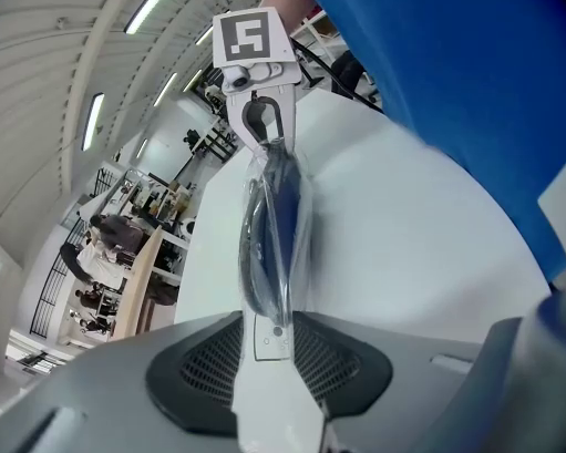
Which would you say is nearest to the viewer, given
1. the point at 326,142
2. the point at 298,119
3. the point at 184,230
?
the point at 326,142

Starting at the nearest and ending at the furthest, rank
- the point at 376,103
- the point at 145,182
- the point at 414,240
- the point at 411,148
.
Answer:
1. the point at 414,240
2. the point at 411,148
3. the point at 376,103
4. the point at 145,182

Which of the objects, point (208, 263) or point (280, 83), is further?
point (208, 263)

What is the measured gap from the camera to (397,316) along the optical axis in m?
0.132

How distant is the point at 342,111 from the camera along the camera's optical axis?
0.337 meters

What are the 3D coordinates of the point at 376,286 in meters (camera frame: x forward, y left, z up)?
(0.158, -0.097, -0.061)

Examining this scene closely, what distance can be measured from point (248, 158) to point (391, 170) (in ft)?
1.472

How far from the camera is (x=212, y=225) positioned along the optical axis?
0.470 meters

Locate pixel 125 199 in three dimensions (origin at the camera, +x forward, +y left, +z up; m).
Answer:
(2.949, 3.696, 0.666)

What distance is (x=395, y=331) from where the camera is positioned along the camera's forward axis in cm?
12.5

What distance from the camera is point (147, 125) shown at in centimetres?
433.9

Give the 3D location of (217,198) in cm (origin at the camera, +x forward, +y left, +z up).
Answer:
(54.2, 22.3, 9.7)

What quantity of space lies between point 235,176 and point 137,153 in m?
7.047

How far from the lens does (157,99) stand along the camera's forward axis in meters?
3.744

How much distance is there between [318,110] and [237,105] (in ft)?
1.011

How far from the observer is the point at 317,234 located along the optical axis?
23.5cm

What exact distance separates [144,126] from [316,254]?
7.373 m

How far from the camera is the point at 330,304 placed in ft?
0.579

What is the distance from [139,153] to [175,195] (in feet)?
9.796

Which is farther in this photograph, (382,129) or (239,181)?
(239,181)

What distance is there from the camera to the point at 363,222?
0.201 metres

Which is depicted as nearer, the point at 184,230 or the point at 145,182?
the point at 184,230

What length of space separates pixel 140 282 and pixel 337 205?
134.0 centimetres
